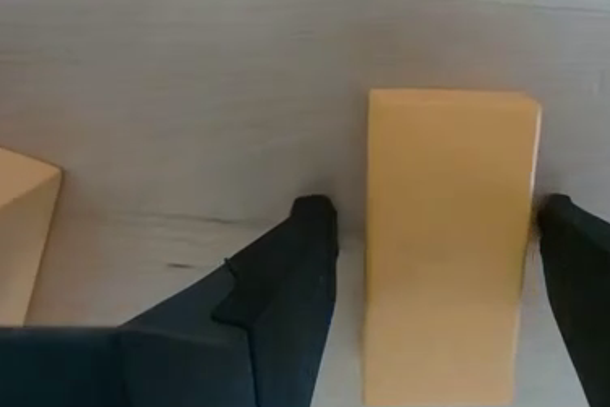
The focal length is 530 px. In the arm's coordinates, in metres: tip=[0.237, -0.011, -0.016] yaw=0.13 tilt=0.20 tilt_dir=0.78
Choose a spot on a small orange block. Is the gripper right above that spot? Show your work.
Small orange block: at (450, 239)
Spot straight below the gripper: (429, 224)
Offset right in the image ≈ 0.000 m
Offset up in the image ≈ 0.004 m
Image right, in the arm's axes = (cos(yaw), sin(yaw)) = (cos(0.13), sin(0.13)) = (0.992, 0.130)
Image up, in the arm's axes = (-sin(yaw), cos(yaw)) = (-0.130, 0.992)
Move = offset right * image right + offset up * image up = 0.000 * (0.992, 0.130) + 0.004 * (-0.130, 0.992) = (-0.001, 0.004) m
New position = tip + move = (0.237, -0.011) + (-0.001, 0.004) = (0.236, -0.007) m
Distance to move = sqrt((-0.001)^2 + 0.004^2) = 0.004 m
Lined up (within 0.02 m)? 0.004 < 0.02, so yes
